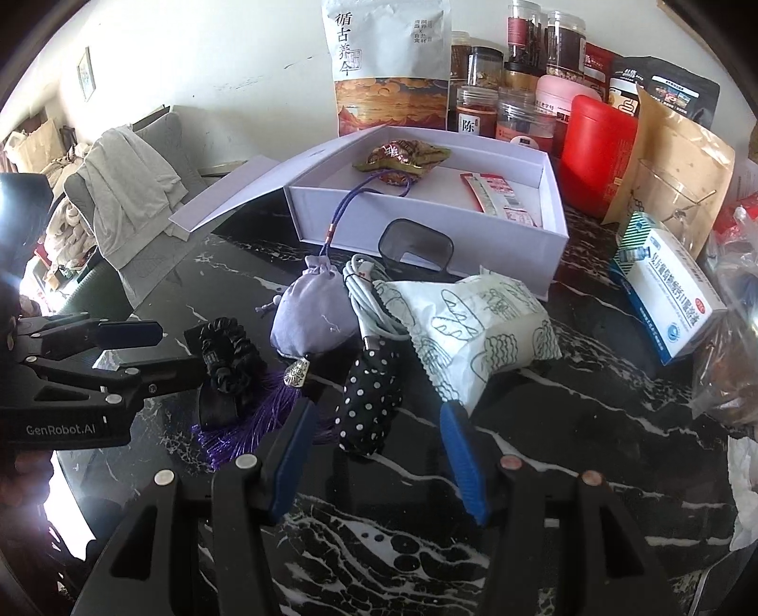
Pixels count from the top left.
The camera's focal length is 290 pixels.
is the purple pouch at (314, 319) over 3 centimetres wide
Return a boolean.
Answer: true
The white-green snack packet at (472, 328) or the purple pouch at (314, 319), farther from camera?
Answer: the purple pouch
